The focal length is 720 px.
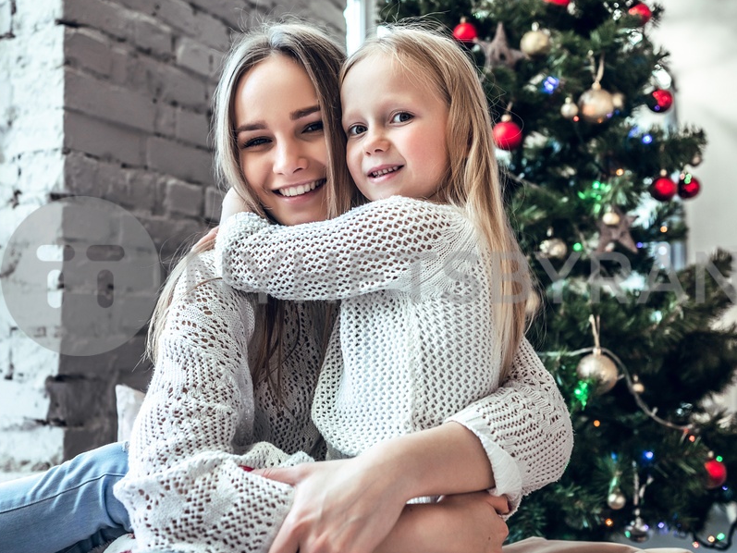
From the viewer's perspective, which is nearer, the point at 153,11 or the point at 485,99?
the point at 485,99

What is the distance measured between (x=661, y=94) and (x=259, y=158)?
3.77 ft

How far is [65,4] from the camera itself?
59.9 inches

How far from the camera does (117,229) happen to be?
1.63 metres

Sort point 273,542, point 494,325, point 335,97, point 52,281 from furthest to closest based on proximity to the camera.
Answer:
1. point 52,281
2. point 335,97
3. point 494,325
4. point 273,542

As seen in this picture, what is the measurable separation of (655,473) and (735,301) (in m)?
0.53

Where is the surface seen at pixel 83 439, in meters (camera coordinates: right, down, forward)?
(-0.62, 0.35, 1.56)

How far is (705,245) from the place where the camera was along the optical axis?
5772 mm

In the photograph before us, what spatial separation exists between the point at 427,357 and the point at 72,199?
3.25 feet

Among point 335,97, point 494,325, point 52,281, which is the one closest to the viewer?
point 494,325

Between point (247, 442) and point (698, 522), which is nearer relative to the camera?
point (247, 442)

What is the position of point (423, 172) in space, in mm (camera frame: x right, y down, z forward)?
(79, -150, 1040)

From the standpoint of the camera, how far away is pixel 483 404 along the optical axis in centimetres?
89

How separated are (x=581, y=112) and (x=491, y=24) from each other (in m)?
0.36

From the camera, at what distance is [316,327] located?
110 cm

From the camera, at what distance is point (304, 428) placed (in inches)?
40.8

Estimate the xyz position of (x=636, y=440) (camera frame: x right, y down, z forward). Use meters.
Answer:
(0.62, 0.38, 1.65)

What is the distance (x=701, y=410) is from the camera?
175 centimetres

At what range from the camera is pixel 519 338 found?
41.2 inches

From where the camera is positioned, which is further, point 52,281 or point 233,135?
point 52,281

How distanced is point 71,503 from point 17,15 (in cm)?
113

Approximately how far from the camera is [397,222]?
899mm

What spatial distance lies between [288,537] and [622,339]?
3.67ft
